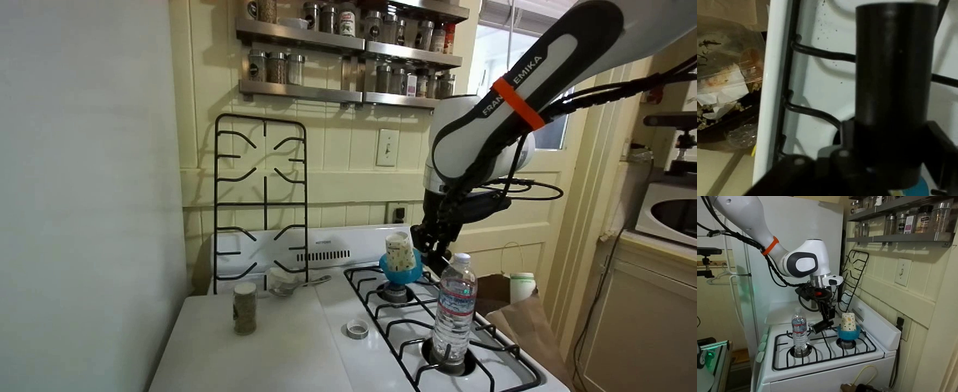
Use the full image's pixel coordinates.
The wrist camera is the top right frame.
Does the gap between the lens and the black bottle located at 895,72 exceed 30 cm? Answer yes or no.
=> no
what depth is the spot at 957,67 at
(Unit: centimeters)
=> 28.5
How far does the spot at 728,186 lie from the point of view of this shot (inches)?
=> 21.6
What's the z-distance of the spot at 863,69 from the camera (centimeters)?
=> 14.2
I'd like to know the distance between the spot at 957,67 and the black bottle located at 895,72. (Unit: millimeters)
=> 180
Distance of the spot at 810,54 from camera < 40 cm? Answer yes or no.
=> yes
